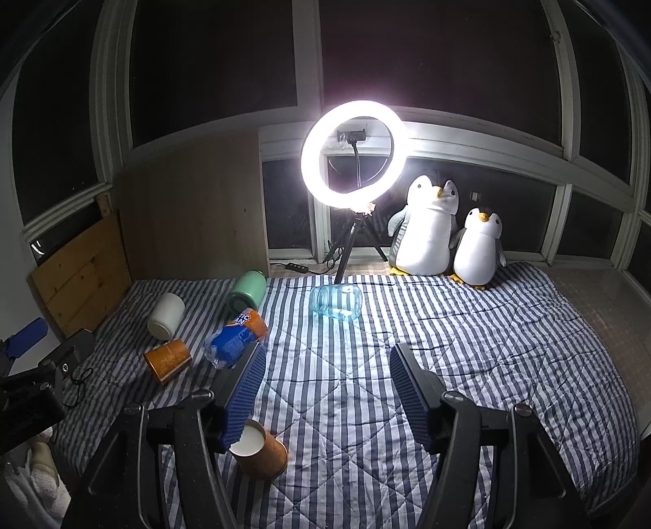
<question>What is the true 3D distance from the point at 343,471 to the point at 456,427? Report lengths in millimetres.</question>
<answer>303mm</answer>
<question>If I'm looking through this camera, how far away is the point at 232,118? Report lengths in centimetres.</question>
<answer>53.9cm</answer>
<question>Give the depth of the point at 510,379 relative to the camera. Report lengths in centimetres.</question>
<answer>35.6cm</answer>
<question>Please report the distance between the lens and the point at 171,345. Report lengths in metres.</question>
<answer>0.407m</answer>
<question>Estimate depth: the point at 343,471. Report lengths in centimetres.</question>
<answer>27.4cm</answer>
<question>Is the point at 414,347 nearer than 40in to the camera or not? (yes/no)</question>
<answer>Yes</answer>
